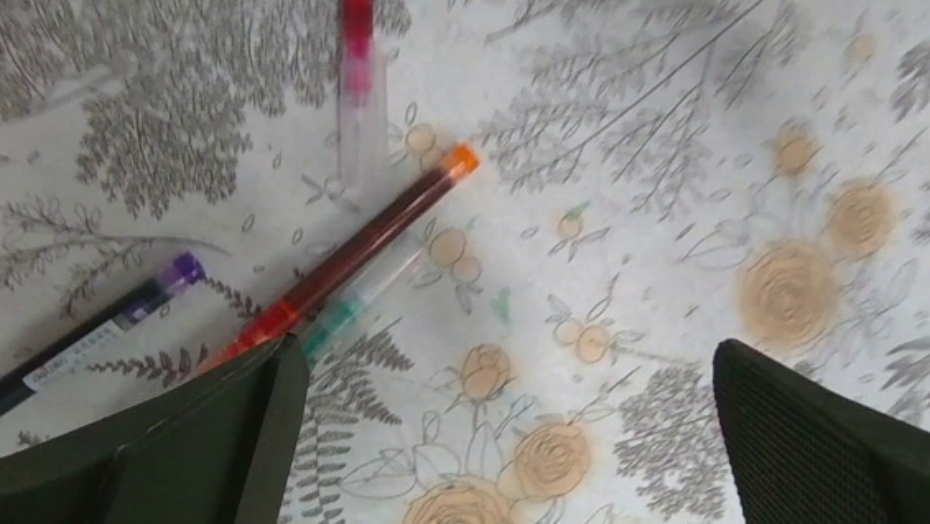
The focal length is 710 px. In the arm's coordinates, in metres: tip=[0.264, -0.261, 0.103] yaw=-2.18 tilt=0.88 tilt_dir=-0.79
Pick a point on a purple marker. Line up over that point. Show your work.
Purple marker: pixel (58, 358)
Going straight down, the gripper lands at: (450, 310)
Error right in the picture ≈ -0.117 m
Error up in the picture ≈ -0.012 m
Picture right, in the arm's axes = (cos(yaw), sin(yaw)) = (cos(-2.18), sin(-2.18)) = (-0.572, -0.820)
Picture up, in the arm's axes = (-sin(yaw), cos(yaw)) = (0.820, -0.572)
Move = error right · picture right + error up · picture up = -0.117 · (-0.572, -0.820) + (-0.012) · (0.820, -0.572) = (0.057, 0.103) m
Target = tip + move = (0.264, -0.261) + (0.057, 0.103) = (0.321, -0.158) m
Length of the move = √(0.057² + 0.103²) = 0.118 m
Already lined up (within 0.02 m)? 0.118 ≥ 0.02, so no
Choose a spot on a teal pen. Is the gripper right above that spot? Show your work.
Teal pen: pixel (354, 299)
Going straight down, the gripper lands at: (450, 310)
Error right in the picture ≈ -0.031 m
Error up in the picture ≈ 0.005 m
Picture right, in the arm's axes = (cos(yaw), sin(yaw)) = (cos(-2.18), sin(-2.18)) = (-0.572, -0.820)
Picture up, in the arm's axes = (-sin(yaw), cos(yaw)) = (0.820, -0.572)
Move = error right · picture right + error up · picture up = -0.031 · (-0.572, -0.820) + 0.005 · (0.820, -0.572) = (0.022, 0.023) m
Target = tip + move = (0.264, -0.261) + (0.022, 0.023) = (0.286, -0.238) m
Length of the move = √(0.022² + 0.023²) = 0.032 m
Lined up (within 0.02 m)? 0.032 ≥ 0.02, so no
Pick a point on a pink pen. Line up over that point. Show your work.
Pink pen: pixel (364, 65)
Going straight down, the gripper lands at: (450, 310)
Error right in the picture ≈ -0.029 m
Error up in the picture ≈ 0.078 m
Picture right, in the arm's axes = (cos(yaw), sin(yaw)) = (cos(-2.18), sin(-2.18)) = (-0.572, -0.820)
Picture up, in the arm's axes = (-sin(yaw), cos(yaw)) = (0.820, -0.572)
Move = error right · picture right + error up · picture up = -0.029 · (-0.572, -0.820) + 0.078 · (0.820, -0.572) = (0.081, -0.021) m
Target = tip + move = (0.264, -0.261) + (0.081, -0.021) = (0.345, -0.282) m
Length of the move = √(0.081² + (-0.021)²) = 0.084 m
Already lined up (within 0.02 m)? 0.084 ≥ 0.02, so no
